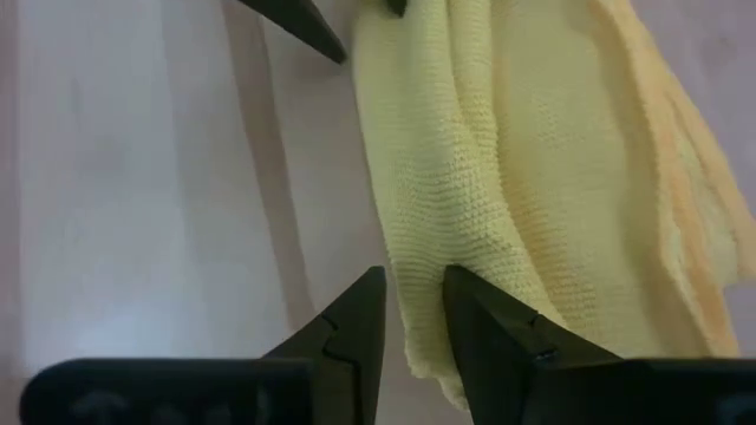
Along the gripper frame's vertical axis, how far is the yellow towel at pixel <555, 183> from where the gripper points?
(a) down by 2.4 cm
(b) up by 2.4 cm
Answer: (b)
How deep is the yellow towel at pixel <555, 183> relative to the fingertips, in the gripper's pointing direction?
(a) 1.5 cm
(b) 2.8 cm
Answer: (a)
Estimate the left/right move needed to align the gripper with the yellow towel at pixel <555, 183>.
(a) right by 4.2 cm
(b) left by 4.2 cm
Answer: (a)
